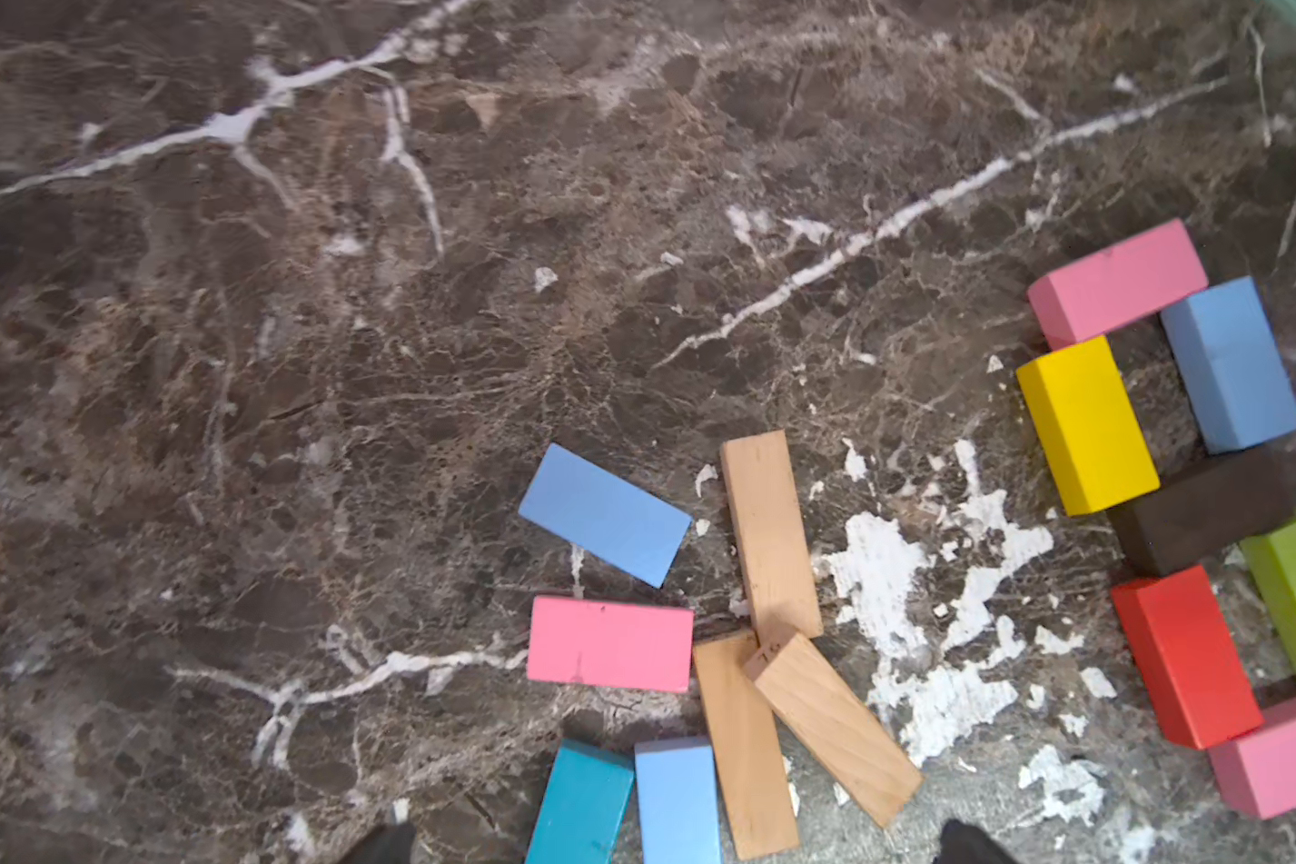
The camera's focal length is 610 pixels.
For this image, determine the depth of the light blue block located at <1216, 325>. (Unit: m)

Estimated at 0.241 metres.

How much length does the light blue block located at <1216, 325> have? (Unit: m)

Roughly 0.060 metres at its longest.

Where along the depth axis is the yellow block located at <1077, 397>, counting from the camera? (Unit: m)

Around 0.238 metres.

